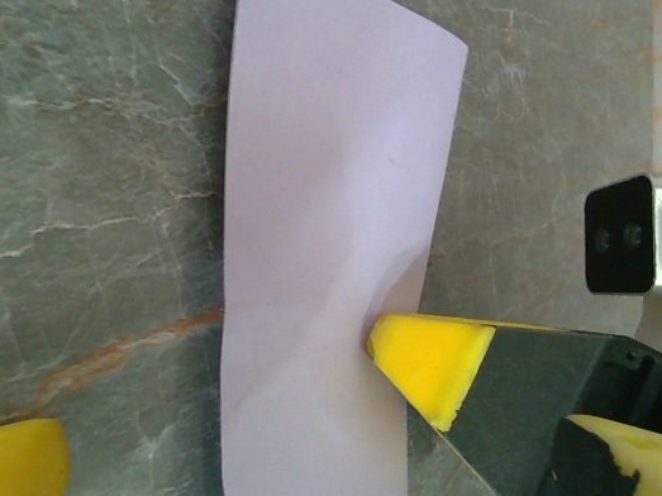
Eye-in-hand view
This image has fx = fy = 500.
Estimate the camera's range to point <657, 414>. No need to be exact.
Approximately 16cm.
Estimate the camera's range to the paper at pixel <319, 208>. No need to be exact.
Approximately 16cm.
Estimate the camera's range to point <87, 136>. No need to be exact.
Approximately 11cm.
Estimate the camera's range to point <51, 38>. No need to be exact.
Approximately 10cm.
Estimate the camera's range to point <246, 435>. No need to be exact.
Approximately 14cm.
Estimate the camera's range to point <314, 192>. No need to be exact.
Approximately 15cm.
